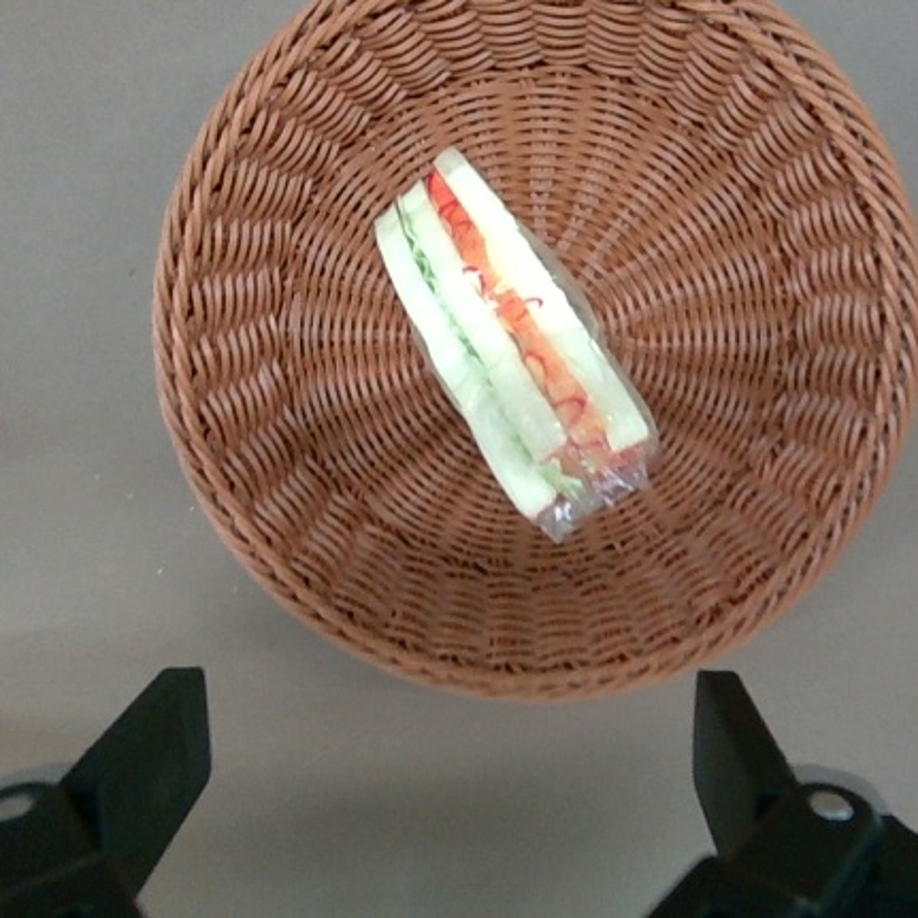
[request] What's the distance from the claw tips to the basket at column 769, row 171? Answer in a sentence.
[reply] The distance from the fingertips to the basket is 24.9 cm.
